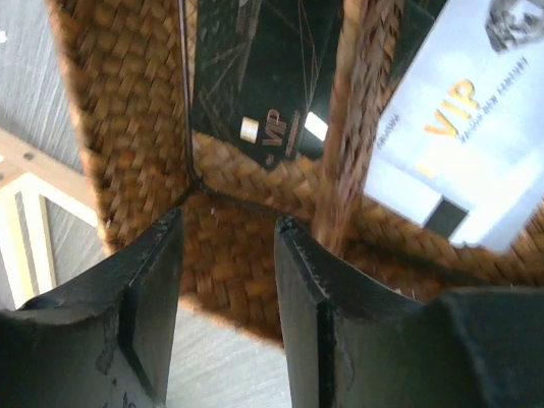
- After releasing the white VIP card at (x=492, y=103), which way in the camera image should the wrist move to get to the black card at (x=257, y=62), right or left?
- left
- Dragging a cursor across the photo from the right edge to the left edge, which would it pass first, the white VIP card at (x=492, y=103) or the black card at (x=257, y=62)?
- the white VIP card
- Swinging the camera right or left would put the basket at (x=115, y=72) farther from the centre of view. Which is it?
- right
